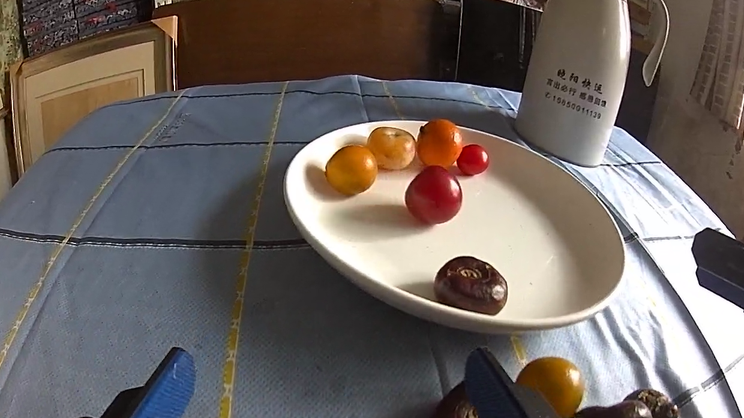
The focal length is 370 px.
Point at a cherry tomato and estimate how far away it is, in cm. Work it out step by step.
Position in the image: (432, 195)
Endpoints: (415, 177), (454, 216)
Span in the image = sqrt((454 - 415)**2 + (216 - 177)**2) = 55 px
Physical span ~ 3.7 cm
Depth = focal length * physical span / span in the image = 370 * 3.7 / 55 = 24.9 cm
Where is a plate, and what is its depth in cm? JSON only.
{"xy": [525, 217], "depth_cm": 27.4}
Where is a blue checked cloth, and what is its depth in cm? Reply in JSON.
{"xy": [109, 261], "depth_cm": 22.8}
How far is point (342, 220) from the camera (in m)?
0.254
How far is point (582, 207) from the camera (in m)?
0.257
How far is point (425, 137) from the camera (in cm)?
30.0
